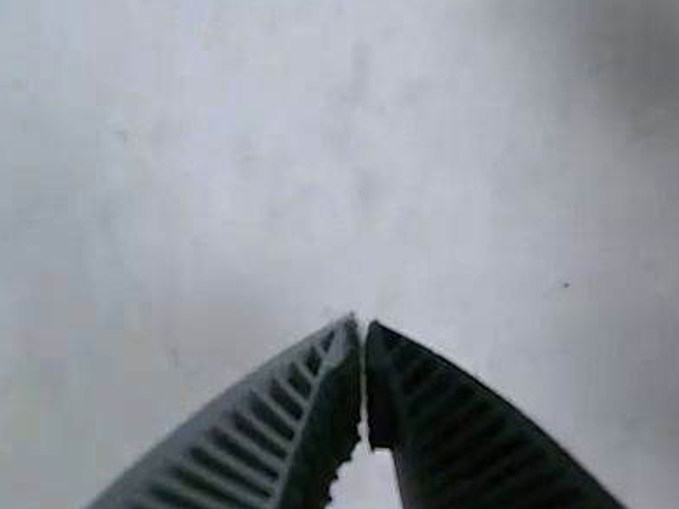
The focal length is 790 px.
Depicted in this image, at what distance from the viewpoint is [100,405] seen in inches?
7.49

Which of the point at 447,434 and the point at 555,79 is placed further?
the point at 555,79

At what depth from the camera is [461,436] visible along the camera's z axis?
10.2cm

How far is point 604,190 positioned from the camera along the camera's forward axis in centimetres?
17.2

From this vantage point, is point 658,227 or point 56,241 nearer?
point 658,227

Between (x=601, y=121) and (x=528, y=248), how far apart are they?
1.35 inches

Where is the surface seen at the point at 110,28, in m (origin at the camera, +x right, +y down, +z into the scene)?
(-0.061, -0.060, 0.212)

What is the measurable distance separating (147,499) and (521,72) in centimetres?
13.1

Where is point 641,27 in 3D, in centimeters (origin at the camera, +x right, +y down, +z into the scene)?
(7.1, -5.3, 17.7)

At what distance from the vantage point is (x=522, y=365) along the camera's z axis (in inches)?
6.65

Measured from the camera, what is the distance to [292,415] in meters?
0.107

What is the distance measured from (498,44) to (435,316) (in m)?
0.067

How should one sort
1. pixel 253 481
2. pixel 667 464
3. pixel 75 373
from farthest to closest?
pixel 75 373, pixel 667 464, pixel 253 481

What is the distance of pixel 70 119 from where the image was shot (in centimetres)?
20.9

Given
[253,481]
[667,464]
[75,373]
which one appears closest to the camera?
[253,481]

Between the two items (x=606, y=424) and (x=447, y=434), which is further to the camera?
(x=606, y=424)

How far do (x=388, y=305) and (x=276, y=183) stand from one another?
1.61 inches

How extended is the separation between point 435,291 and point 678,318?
5.2cm

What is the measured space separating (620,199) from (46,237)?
139 millimetres

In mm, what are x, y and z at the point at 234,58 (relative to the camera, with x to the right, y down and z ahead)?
(-27, -50, 201)

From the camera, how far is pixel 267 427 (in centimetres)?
10.3

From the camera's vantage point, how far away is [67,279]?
199 mm

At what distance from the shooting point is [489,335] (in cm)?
17.2
